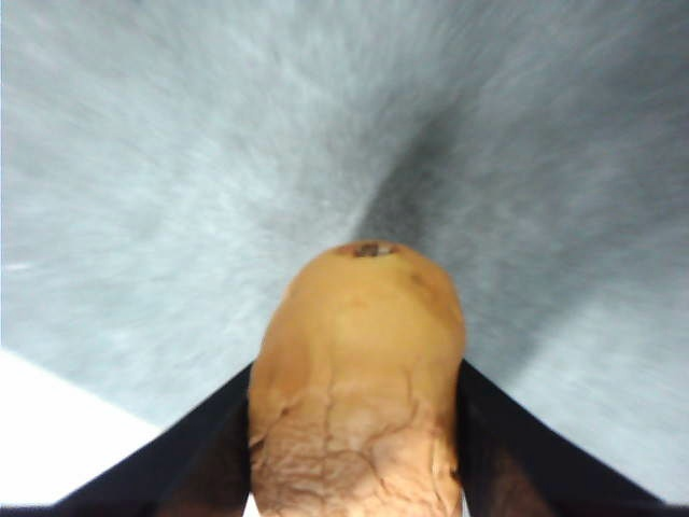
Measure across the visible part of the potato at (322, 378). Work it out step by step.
Physical size: about 4.1 cm
Endpoints: (250, 378), (457, 378)
Size in the image = 457 - 250 = 207 px
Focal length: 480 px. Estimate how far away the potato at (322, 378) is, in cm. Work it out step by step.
Distance from the camera = focal length * physical size / size in the image = 480 * 4.1 / 207 = 9.5 cm
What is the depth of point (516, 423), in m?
0.087
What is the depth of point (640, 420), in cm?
16.2
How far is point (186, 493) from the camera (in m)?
0.074
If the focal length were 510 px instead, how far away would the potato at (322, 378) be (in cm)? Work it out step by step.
Distance from the camera = focal length * physical size / size in the image = 510 * 4.1 / 207 = 10.1 cm
